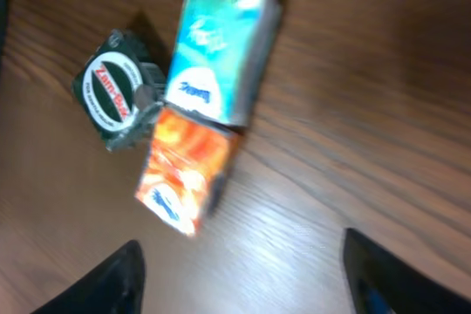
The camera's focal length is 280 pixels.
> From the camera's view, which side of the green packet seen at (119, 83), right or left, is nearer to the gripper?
Right
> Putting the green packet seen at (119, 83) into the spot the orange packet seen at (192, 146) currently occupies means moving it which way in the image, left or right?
Right
